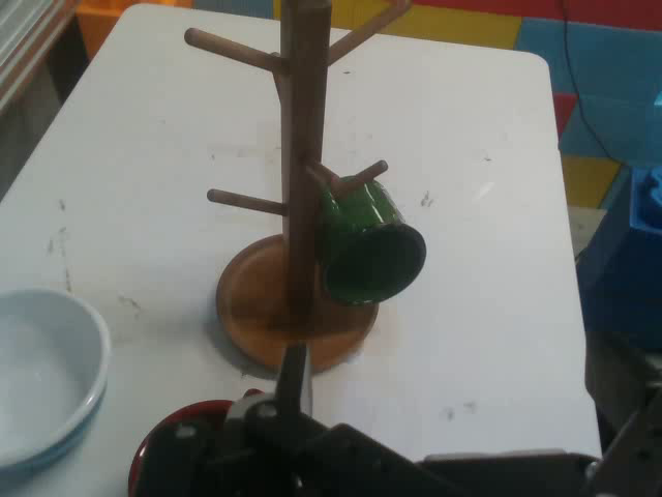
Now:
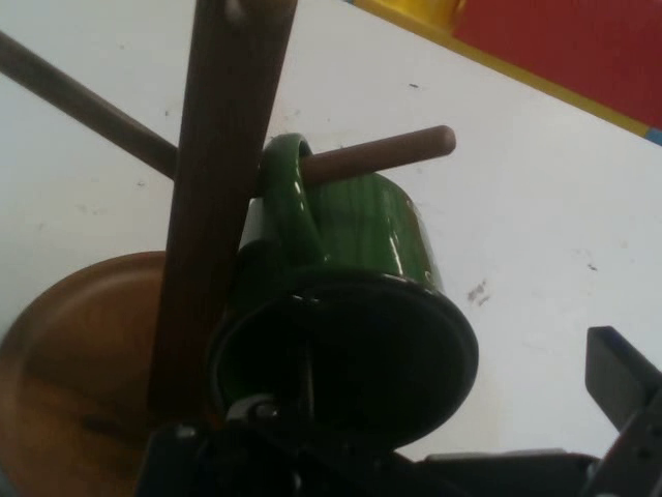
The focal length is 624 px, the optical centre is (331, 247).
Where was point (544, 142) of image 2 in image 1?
[442, 82]
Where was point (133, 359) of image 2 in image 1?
[272, 293]
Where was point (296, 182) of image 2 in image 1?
[332, 200]
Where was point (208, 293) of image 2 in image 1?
[308, 253]
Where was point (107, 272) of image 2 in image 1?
[243, 258]
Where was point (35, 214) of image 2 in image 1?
[184, 242]
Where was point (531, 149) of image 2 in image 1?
[435, 91]
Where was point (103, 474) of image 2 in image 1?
[285, 343]
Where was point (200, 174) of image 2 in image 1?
[298, 212]
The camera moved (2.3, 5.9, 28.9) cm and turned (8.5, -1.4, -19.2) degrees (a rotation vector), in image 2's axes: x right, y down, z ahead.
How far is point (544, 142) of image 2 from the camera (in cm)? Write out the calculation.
Same point in image 1: (442, 82)
Lens distortion: small
With the camera's turn undone = (442, 82) rotated by (-8.5, 1.4, 19.2) degrees = (487, 223)
Shift in y = 223 - 142 = 81 px
Pixels from centre = 223 - 247 = -24 px
Depth = (focal length × move down - pixels from centre × move ahead) / shift = (624 × 5.9 - (-24) × 28.9) / 81 = (3681.6 - (-693.6)) / 81 = 4375.2 / 81 = 54.0 cm
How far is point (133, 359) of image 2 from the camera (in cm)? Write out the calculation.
Same point in image 1: (272, 293)
Lens distortion: small
With the camera's turn undone = (272, 293) rotated by (-8.5, 1.4, 19.2) degrees = (258, 366)
Shift in x = 258 - 133 = 125 px
Pixels from centre = 258 - 331 = -73 px
Depth = (focal length × move right - pixels from centre × move ahead) / shift = (624 × 2.3 - (-73) × 28.9) / 125 = (1435.2 - (-2109.7)) / 125 = 3544.9 / 125 = 28.4 cm
